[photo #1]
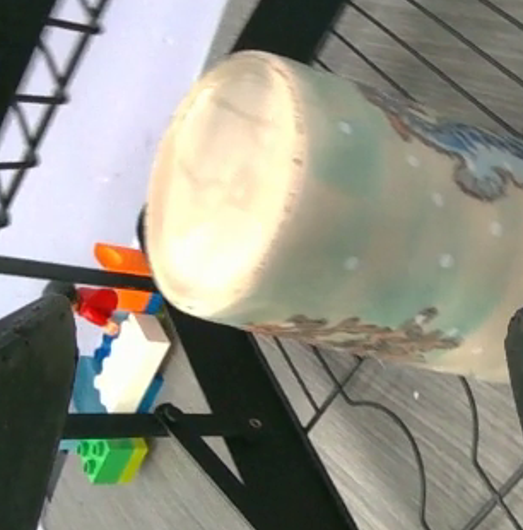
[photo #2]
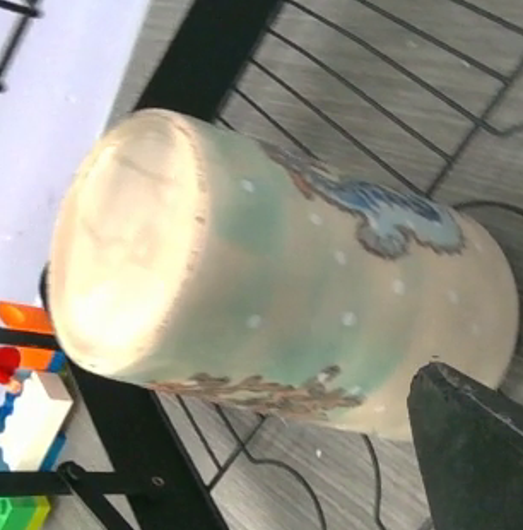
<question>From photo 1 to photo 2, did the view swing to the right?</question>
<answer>yes</answer>
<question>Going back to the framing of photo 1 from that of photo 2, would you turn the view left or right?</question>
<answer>left</answer>
